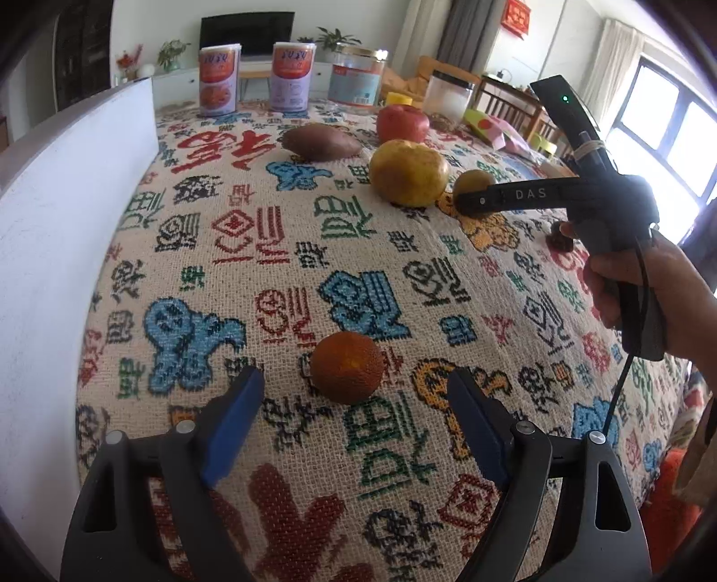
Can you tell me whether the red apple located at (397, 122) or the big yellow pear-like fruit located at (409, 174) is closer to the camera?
The big yellow pear-like fruit is the nearer one.
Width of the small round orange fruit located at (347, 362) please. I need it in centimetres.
Maybe 3.0 cm.
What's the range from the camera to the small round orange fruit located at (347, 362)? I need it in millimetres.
The small round orange fruit located at (347, 362) sits about 104 mm away.
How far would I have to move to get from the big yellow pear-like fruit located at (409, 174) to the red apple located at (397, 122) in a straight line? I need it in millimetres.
Estimated: 141 mm.
